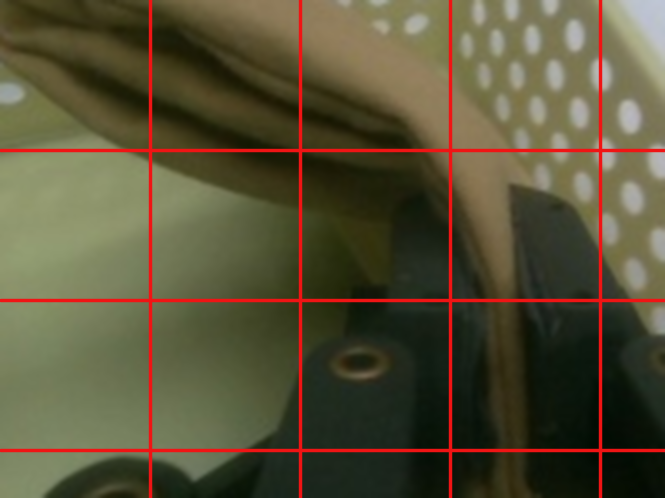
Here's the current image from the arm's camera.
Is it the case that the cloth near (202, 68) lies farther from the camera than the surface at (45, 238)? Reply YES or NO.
NO
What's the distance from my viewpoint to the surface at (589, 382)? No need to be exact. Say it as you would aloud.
eight centimetres
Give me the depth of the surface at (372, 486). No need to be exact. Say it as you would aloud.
six centimetres
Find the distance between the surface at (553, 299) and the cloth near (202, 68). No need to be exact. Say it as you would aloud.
seven centimetres
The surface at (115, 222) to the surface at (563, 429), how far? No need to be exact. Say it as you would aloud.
eighteen centimetres
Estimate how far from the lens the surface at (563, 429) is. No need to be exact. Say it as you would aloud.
eight centimetres
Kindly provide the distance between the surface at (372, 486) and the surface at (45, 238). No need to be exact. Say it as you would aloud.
nineteen centimetres
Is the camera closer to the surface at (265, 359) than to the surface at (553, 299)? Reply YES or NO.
NO
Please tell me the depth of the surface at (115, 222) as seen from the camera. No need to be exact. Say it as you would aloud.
twenty-three centimetres
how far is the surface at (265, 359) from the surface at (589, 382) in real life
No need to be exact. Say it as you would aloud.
fourteen centimetres
